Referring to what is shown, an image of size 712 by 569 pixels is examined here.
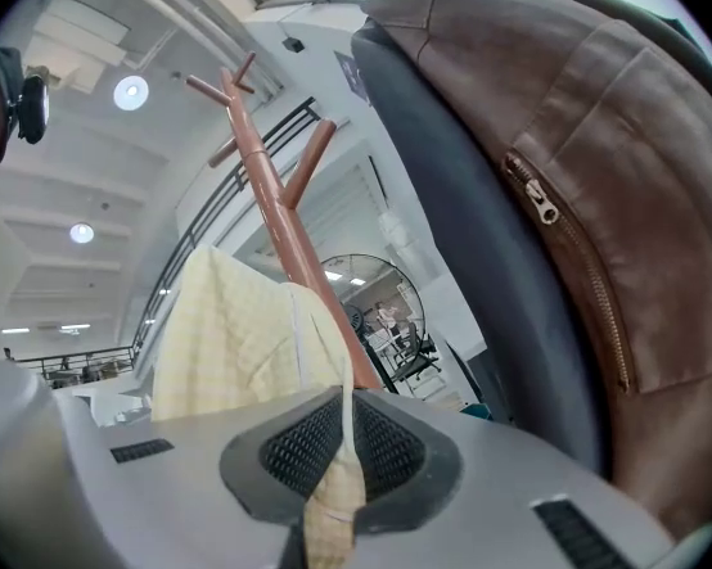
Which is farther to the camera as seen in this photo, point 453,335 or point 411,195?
point 411,195

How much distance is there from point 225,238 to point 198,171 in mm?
2393

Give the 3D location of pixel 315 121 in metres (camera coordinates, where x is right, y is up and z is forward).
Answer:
(-0.474, 1.985, 1.948)

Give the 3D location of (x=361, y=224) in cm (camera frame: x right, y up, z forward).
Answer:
(10.9, 110.8, 349.0)

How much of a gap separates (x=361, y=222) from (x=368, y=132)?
210.5cm

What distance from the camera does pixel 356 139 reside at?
1546 mm

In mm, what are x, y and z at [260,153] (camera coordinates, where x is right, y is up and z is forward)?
(-105, 147, 180)

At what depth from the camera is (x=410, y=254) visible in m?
1.501

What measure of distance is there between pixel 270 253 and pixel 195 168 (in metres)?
2.465

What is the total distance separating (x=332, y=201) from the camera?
8.368 ft

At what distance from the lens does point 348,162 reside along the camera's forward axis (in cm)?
172.2

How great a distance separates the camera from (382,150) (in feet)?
4.512

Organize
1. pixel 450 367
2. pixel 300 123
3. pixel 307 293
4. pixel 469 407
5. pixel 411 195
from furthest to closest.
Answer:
pixel 300 123
pixel 411 195
pixel 450 367
pixel 469 407
pixel 307 293

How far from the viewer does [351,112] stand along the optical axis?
1279mm

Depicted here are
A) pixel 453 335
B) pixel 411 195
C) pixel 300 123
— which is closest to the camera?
pixel 453 335

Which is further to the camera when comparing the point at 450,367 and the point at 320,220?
the point at 320,220

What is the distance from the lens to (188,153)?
8.352 feet

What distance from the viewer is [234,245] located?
6.423 ft

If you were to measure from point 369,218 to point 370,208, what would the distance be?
28.6 centimetres

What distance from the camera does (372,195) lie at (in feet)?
9.408

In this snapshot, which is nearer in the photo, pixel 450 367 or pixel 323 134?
pixel 323 134

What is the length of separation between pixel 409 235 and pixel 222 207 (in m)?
2.598

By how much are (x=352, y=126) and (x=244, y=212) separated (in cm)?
142.1
